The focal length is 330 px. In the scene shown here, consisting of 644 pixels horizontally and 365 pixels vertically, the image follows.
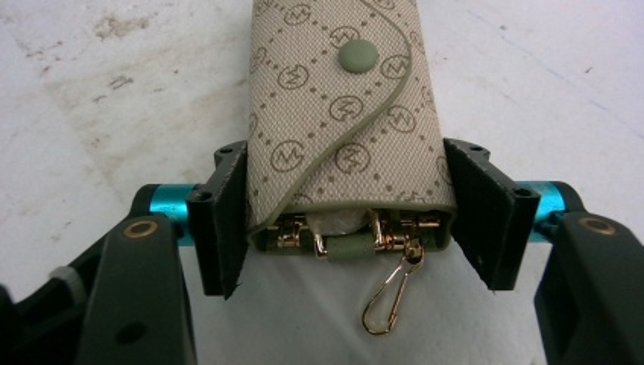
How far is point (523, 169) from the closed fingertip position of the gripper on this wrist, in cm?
6.3

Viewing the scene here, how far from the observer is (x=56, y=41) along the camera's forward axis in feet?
0.432

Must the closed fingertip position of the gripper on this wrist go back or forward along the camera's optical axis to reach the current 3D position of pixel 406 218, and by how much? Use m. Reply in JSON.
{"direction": "back", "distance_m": 0.030}

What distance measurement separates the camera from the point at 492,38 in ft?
0.458

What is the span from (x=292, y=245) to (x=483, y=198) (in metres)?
0.047

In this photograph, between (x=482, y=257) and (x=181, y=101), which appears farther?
(x=181, y=101)

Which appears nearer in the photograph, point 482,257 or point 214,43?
point 482,257

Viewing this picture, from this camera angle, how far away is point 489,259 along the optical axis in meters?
0.073

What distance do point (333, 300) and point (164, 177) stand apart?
6.6 cm

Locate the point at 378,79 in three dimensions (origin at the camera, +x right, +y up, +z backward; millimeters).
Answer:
(15, 26, -84)

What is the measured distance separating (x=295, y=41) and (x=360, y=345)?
85mm

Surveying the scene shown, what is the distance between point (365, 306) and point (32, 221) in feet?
0.339

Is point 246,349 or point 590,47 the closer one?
point 246,349

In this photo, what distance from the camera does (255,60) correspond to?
94mm

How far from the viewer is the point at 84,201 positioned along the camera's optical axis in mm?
103

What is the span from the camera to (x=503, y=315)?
95 mm

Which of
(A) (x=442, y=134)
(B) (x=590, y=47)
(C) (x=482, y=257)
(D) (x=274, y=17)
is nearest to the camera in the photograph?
(C) (x=482, y=257)

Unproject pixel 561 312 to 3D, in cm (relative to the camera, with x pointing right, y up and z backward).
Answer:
(4.5, -2.4, -6.1)

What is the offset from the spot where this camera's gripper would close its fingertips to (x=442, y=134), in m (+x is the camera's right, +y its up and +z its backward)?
(0.035, 0.024, -0.007)

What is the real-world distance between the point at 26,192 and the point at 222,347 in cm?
8.0

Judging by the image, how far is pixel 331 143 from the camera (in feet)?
0.258

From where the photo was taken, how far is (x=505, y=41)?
0.457 ft

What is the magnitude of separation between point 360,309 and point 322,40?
7.5 centimetres

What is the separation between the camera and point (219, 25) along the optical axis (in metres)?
0.137

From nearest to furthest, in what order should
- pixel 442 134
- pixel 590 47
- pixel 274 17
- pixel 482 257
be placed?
pixel 482 257 → pixel 274 17 → pixel 442 134 → pixel 590 47

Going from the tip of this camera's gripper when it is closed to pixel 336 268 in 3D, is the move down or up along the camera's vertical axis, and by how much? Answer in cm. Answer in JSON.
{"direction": "down", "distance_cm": 1.9}

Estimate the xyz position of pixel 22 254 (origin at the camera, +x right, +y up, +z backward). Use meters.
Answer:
(-0.087, -0.021, -0.096)
